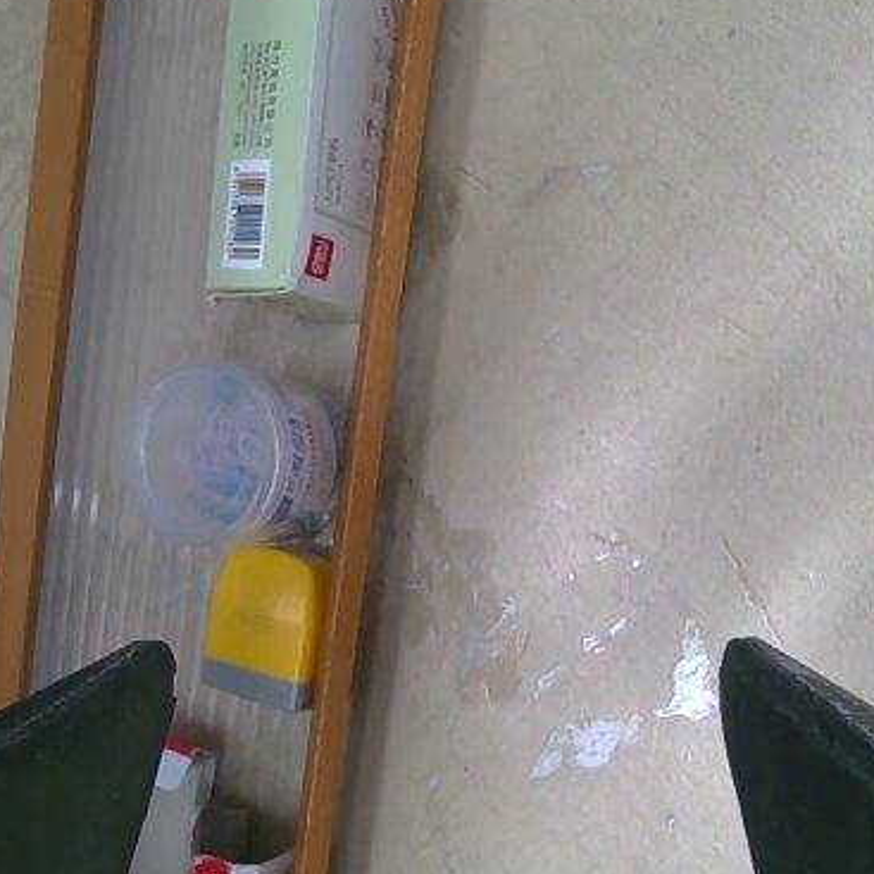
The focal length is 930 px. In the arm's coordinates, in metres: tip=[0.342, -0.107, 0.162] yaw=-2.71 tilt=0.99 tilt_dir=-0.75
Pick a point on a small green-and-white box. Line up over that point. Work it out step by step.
Small green-and-white box: at (310, 34)
Going straight down, the gripper lands at: (702, 613)
Offset right in the picture ≈ -0.093 m
Offset up in the picture ≈ 0.168 m
Picture right, in the arm's axes = (cos(yaw), sin(yaw)) = (cos(-2.71), sin(-2.71)) = (-0.908, -0.418)
Picture up, in the arm's axes = (-sin(yaw), cos(yaw)) = (0.418, -0.908)
Move = offset right × picture right + offset up × picture up = -0.093 × (-0.908, -0.418) + 0.168 × (0.418, -0.908) = (0.155, -0.114) m
New position = tip + move = (0.342, -0.107) + (0.155, -0.114) = (0.497, -0.221) m
Distance to move = √(0.155² + (-0.114)²) = 0.192 m
Lined up before the move (within 0.02 m)? 0.192 ≥ 0.02, so no
